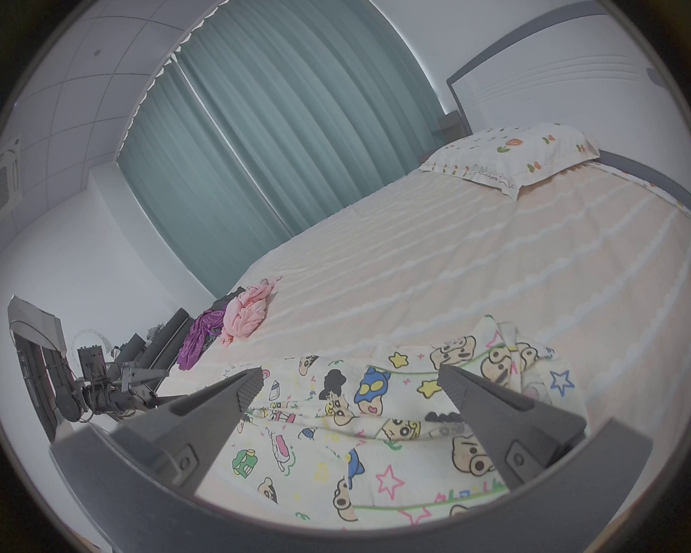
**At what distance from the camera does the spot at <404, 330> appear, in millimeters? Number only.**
246

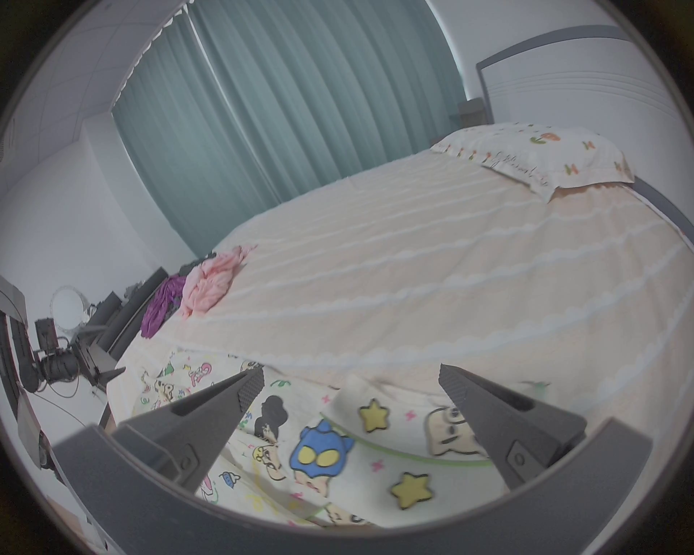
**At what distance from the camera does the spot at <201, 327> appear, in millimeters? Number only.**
355

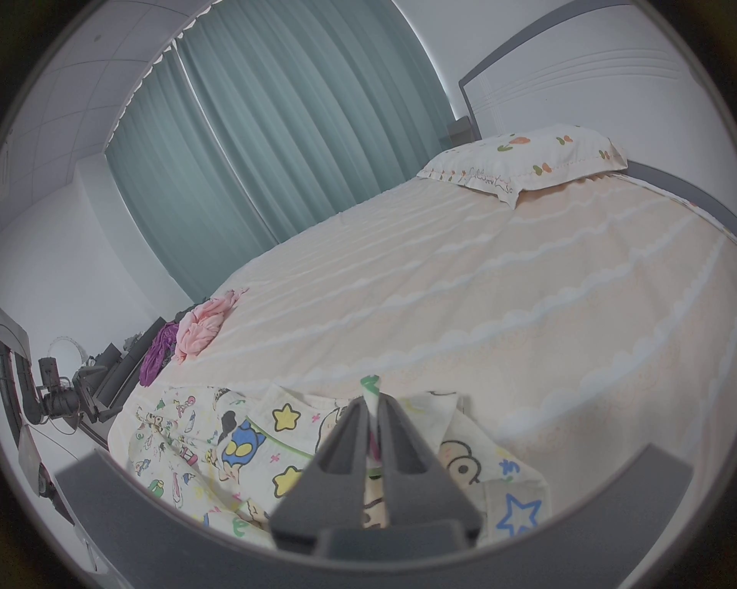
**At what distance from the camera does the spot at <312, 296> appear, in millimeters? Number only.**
352

